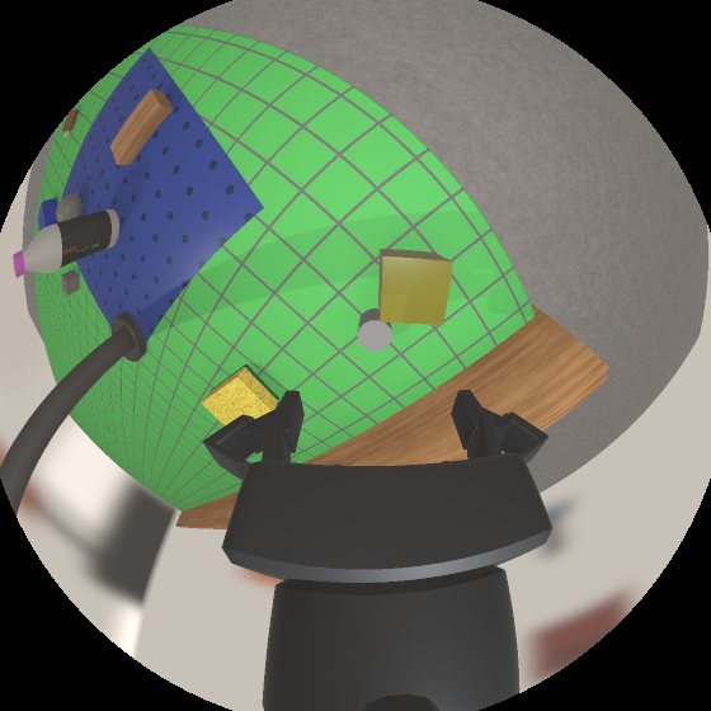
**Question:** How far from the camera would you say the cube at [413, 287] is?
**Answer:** It's roughly 173 mm from the lens.

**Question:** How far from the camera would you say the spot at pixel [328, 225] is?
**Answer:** It's roughly 198 mm from the lens.

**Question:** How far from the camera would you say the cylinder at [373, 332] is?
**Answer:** It's roughly 222 mm from the lens.

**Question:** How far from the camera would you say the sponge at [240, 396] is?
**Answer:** It's roughly 280 mm from the lens.

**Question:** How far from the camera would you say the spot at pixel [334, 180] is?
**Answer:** It's roughly 173 mm from the lens.

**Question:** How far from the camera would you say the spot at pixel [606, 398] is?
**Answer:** It's roughly 1315 mm from the lens.

